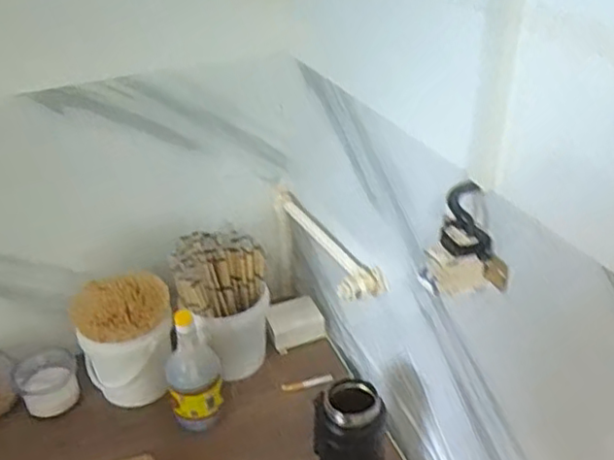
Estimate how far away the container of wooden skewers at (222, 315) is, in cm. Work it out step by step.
Endpoints: (213, 231), (232, 381)
True size ≈ 27.1 cm
Size in pixels = √((232 - 213)² + (381 - 231)²) = 151 px
Focal length ≈ 650 px
Distance = focal length · true size / size in pixels = 650 · 27.1 / 151 = 116.7 cm
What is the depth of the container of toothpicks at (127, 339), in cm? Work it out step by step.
Endpoints: (129, 272), (129, 408)
True size ≈ 23.8 cm
Size in pixels = 408 - 272 = 136 px
Distance = focal length · true size / size in pixels = 650 · 23.8 / 136 = 113.8 cm
